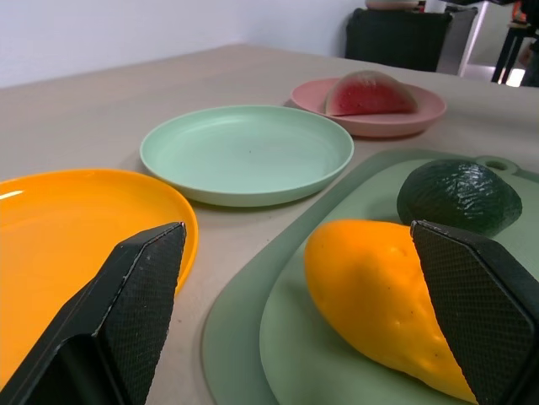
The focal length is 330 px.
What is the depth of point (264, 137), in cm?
35.3
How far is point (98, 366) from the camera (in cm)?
5.9
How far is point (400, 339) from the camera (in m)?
0.116
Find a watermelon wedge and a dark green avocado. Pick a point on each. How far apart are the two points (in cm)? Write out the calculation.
Watermelon wedge: pixel (365, 92), depth ≈ 38.4 cm
Dark green avocado: pixel (456, 193), depth ≈ 18.0 cm
Offset across the image ≈ 12.4 cm
Depth offset = 38.4 - 18.0 = 20.4 cm
Total distance = √(offset across the image² + depth offset²) = √(12.4² + 20.4²) = 23.9 cm
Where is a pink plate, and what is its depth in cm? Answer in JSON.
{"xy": [307, 96], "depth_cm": 43.8}
